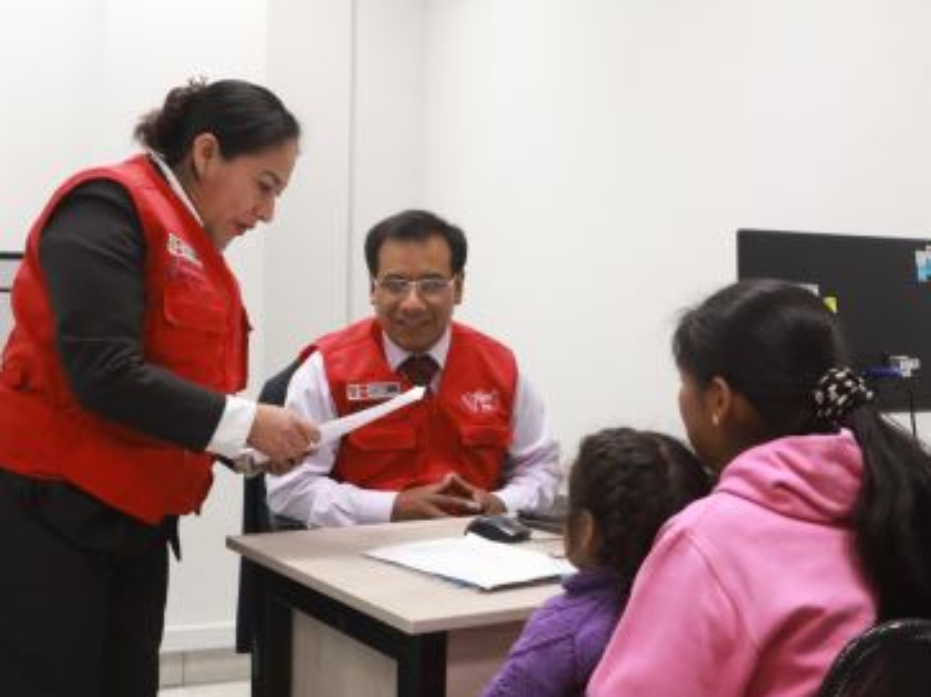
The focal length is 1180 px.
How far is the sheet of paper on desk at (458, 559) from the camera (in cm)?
185.1
